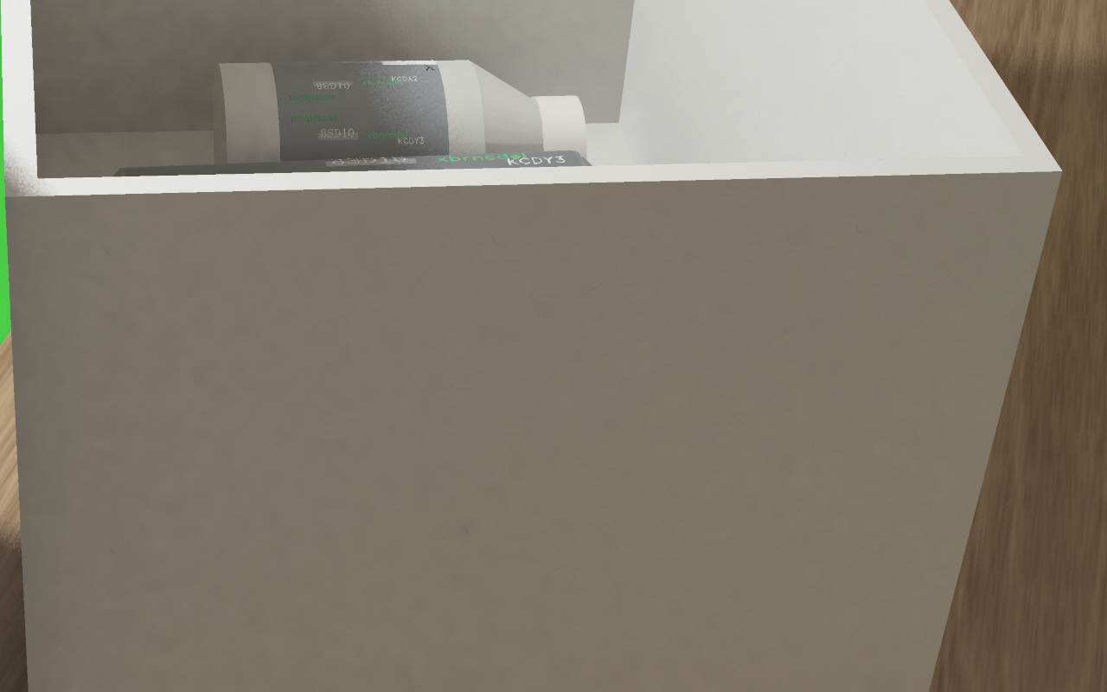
(1) Please report the distance between the lens and the point at (1101,389).
Solution: 27.6 inches
(2) Find the distance between the point at (745,643) and the camera.
Solution: 20.8 inches
(3) I need the depth offset of the point at (636,154) relative to the point at (459,382), please.
Solution: 11.9 inches
